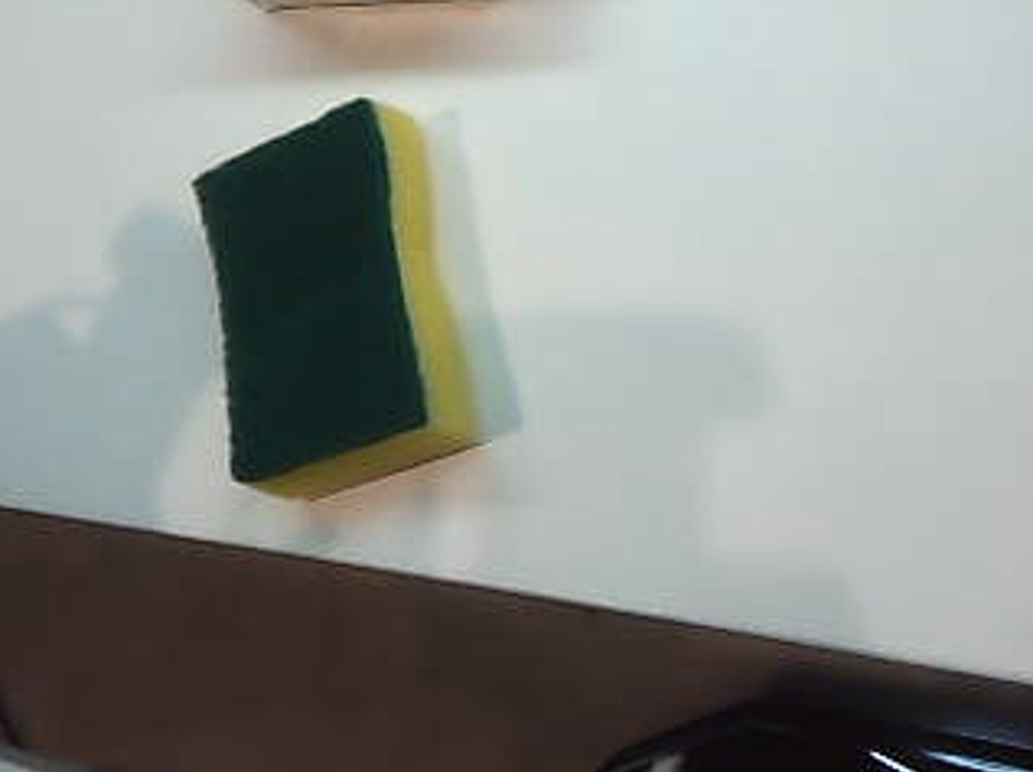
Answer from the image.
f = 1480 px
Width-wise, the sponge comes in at 7 cm.
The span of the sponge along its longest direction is 11 cm.
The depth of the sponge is 43 cm.
